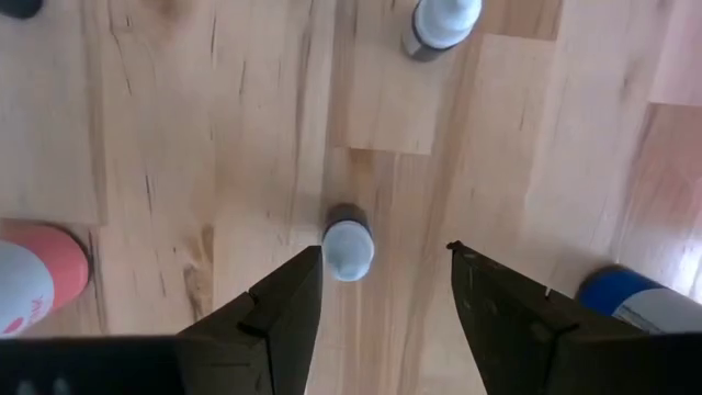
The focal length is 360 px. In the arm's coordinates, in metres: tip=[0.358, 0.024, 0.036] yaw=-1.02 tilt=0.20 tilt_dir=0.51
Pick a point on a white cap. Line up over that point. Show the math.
White cap: pixel (348, 247)
Going straight down, the gripper lands at: (380, 225)
Offset right in the image ≈ -0.014 m
Offset up in the image ≈ 0.000 m
Image right, in the arm's axes = (cos(yaw), sin(yaw)) = (cos(-1.02), sin(-1.02)) = (0.523, -0.852)
Image up, in the arm's axes = (-sin(yaw), cos(yaw)) = (0.852, 0.523)
Move = offset right × image right + offset up × image up = -0.014 × (0.523, -0.852) + 0.000 × (0.852, 0.523) = (-0.007, 0.012) m
Goal = tip + move = (0.358, 0.024) + (-0.007, 0.012) = (0.351, 0.036) m
Distance to move = √((-0.007)² + 0.012²) = 0.014 m
Lined up before the move (within 0.02 m)? 0.014 < 0.02, so yes
